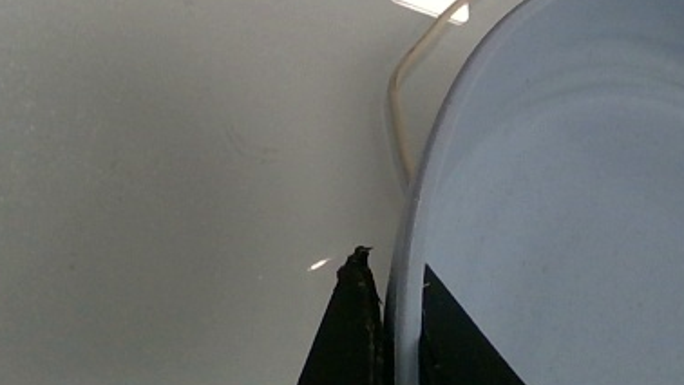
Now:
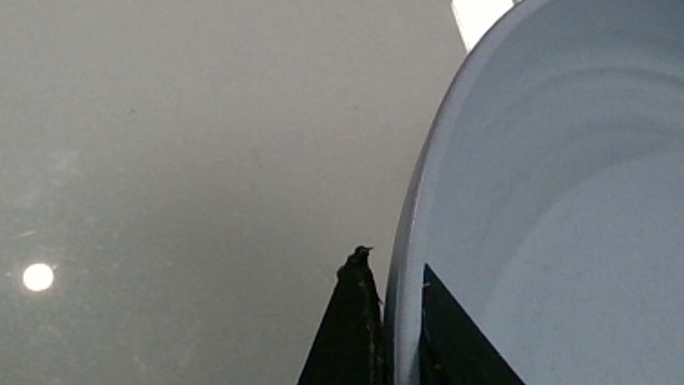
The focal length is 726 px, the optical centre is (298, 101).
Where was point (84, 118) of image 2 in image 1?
out of view
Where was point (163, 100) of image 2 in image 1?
out of view
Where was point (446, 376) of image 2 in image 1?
on the gripper
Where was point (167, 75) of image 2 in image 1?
out of view
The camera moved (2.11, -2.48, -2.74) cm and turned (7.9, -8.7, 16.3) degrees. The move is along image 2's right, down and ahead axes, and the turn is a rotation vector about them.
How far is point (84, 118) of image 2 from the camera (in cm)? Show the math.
Match in image 1: out of view, so can't triangulate
Depth ≈ 48.2 cm
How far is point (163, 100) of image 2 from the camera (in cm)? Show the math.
Match in image 1: out of view, so can't triangulate
Depth ≈ 50.4 cm
